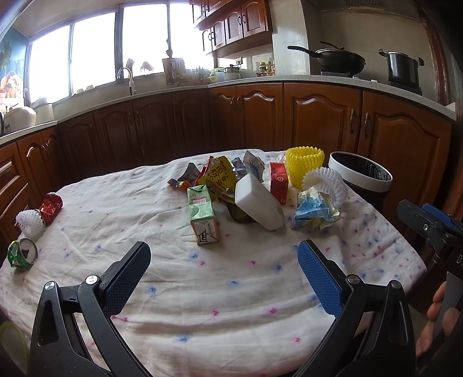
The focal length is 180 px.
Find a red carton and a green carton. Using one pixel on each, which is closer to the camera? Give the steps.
Red carton: at (279, 181), depth: about 28.6 cm
Green carton: at (202, 216), depth: about 22.0 cm
Comparison: 22.0 < 28.6
Closer: green carton
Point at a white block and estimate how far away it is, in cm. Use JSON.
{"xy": [258, 201], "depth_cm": 22.2}
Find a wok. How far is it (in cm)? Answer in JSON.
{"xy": [338, 60], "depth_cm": 61.6}
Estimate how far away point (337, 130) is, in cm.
66.3
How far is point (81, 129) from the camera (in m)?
1.05
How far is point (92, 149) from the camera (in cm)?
116.9
